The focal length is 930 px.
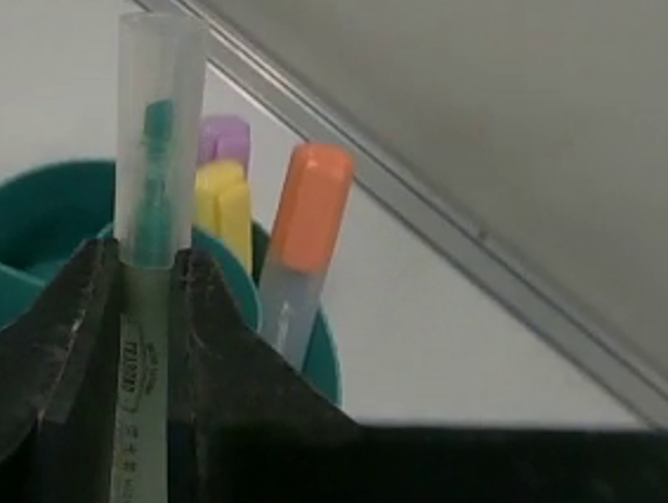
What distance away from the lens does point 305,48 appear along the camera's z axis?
2.143 feet

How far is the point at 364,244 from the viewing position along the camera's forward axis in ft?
1.735

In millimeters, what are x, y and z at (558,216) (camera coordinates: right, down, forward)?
(148, -25, 656)

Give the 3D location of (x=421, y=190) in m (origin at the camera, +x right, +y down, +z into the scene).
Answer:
(0.054, -0.040, 0.608)

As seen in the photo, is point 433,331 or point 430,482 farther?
point 433,331

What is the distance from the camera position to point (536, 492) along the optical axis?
0.035m

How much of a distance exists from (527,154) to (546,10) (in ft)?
0.333

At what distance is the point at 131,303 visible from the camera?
0.144 m

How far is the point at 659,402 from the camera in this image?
2.002ft

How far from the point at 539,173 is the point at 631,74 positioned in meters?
0.092

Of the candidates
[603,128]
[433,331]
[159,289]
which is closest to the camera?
[159,289]

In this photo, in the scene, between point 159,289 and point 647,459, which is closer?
point 647,459

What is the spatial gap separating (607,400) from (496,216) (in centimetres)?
16.0

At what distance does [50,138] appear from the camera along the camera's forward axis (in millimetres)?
455

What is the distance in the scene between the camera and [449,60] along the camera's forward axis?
24.39 inches

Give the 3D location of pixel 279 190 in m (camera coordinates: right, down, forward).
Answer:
(-0.031, -0.034, 0.517)

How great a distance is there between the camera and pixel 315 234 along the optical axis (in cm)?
33.2

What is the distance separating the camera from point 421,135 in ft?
2.159

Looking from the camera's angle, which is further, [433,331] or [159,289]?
[433,331]

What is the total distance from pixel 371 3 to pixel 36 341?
54.9cm

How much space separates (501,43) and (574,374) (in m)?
0.206

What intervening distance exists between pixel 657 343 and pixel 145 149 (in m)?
0.604

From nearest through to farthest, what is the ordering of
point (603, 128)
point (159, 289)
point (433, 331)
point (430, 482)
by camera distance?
point (430, 482)
point (159, 289)
point (433, 331)
point (603, 128)
